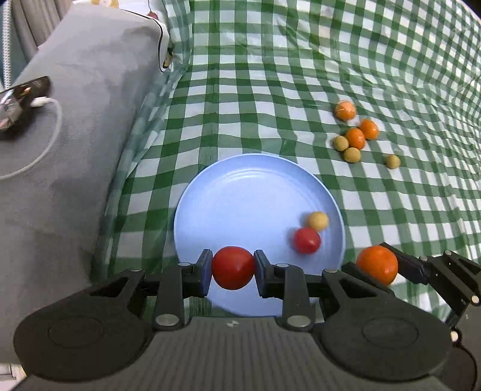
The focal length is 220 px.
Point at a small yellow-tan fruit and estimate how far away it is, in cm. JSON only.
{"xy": [317, 221], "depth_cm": 25.1}
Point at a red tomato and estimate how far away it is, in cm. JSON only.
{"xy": [233, 267], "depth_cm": 13.0}
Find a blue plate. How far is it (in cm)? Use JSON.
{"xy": [240, 192], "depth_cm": 27.6}
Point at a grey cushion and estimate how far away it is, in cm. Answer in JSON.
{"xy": [75, 135], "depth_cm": 17.4}
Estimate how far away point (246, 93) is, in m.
0.372
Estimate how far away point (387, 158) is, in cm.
32.7
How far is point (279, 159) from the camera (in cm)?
28.6
